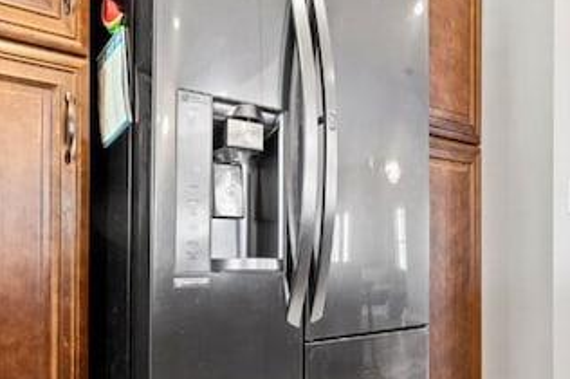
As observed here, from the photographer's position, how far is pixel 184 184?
111cm

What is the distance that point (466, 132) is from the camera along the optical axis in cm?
217

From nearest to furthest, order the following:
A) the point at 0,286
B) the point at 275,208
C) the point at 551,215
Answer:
the point at 0,286 → the point at 275,208 → the point at 551,215

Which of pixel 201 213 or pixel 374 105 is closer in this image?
pixel 201 213

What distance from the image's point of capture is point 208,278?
112cm

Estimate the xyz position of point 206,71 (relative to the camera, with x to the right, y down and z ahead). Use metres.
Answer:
(-0.16, -0.23, 1.16)

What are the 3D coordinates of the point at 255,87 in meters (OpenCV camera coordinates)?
(-0.07, -0.21, 1.23)

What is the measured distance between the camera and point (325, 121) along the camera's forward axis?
126cm

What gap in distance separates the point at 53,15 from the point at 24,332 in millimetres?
657

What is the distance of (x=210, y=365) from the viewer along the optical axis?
1097mm

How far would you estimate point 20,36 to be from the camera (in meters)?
1.14

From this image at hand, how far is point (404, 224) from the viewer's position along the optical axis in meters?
1.50

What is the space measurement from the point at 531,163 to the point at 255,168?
48.4 inches

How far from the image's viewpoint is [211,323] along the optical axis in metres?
1.11

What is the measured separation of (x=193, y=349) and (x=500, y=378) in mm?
1460

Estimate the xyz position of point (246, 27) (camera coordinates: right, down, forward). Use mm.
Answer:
(-84, -333, 1230)

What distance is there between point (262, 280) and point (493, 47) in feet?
5.02

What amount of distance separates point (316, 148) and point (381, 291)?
0.43m

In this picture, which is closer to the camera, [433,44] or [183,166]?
[183,166]

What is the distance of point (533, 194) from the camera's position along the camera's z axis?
6.77 ft

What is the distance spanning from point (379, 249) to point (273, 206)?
33 centimetres

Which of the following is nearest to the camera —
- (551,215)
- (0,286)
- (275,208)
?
(0,286)
